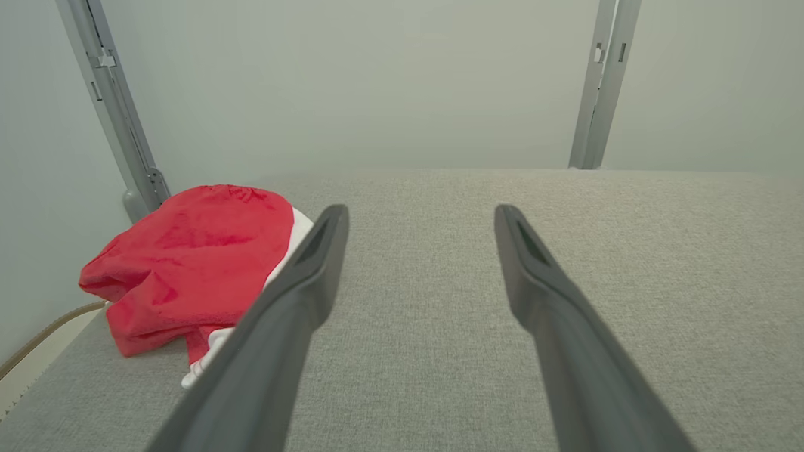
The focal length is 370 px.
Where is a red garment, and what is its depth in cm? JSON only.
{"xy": [178, 273], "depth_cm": 27.6}
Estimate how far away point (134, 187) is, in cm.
75.3
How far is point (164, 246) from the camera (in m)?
0.326
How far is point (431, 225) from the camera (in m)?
0.377
